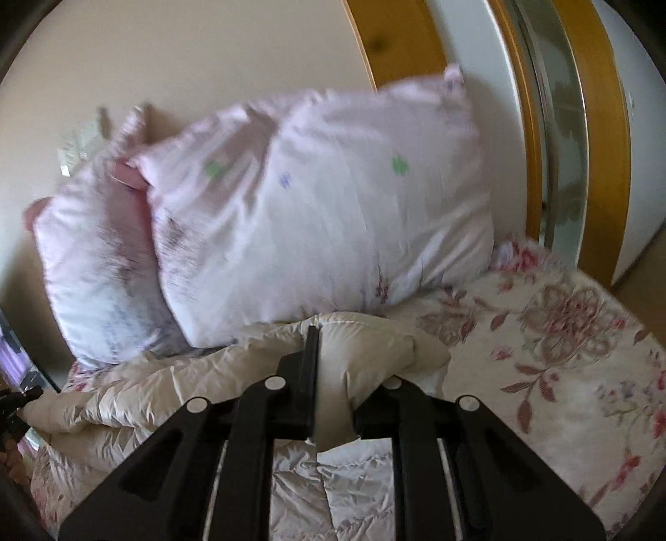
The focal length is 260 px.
Not the pixel distance, the real one: how far is the surface at (254, 412) from the surface at (309, 304)? Tell me briefly. 24.6 cm or so.
Not the pixel distance, the real one: how far is the surface at (514, 250) from the surface at (237, 193)? Tell me briefly. 46.4 cm or so.
Not the pixel distance, the real one: how far is the surface at (368, 273) from the surface at (115, 293)? Tell me briefly. 40.1 cm or so.
Is the distance from the camera to the surface at (514, 250) smaller than the distance from the camera to the surface at (237, 193)? True or false? false
For this photo, is the surface at (254, 412) or the surface at (115, 293) closer to the camera? Tell me briefly. Going with the surface at (254, 412).
I want to know how far the surface at (309, 304) is from the camera. Answer in a sentence. Its depth is about 30.9 cm.
